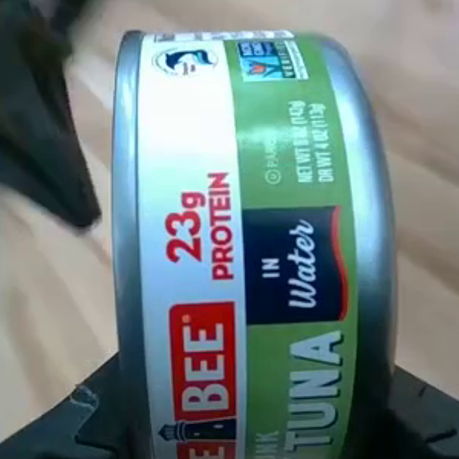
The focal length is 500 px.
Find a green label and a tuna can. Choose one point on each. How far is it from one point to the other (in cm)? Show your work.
Green label: at (297, 207), depth ≈ 5.9 cm
Tuna can: at (253, 219), depth ≈ 5.9 cm
Offset in the image plane ≈ 0.6 cm
Depth offset = 5.9 - 5.9 = 0.0 cm
Total distance = √(offset in the image plane² + depth offset²) = √(0.6² + 0.0²) = 0.6 cm
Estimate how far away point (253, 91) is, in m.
0.06
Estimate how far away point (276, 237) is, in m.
0.06
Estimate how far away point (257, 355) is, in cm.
6.0
